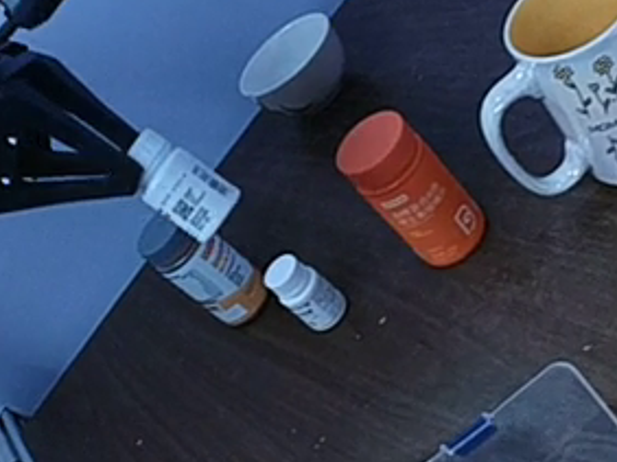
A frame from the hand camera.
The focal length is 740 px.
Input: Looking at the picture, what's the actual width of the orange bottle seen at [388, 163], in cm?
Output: 5.0 cm
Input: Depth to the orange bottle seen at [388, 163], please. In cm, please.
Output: 44.6 cm
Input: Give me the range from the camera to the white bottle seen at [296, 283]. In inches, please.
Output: 20.3 in
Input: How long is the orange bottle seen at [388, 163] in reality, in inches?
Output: 4.6 in
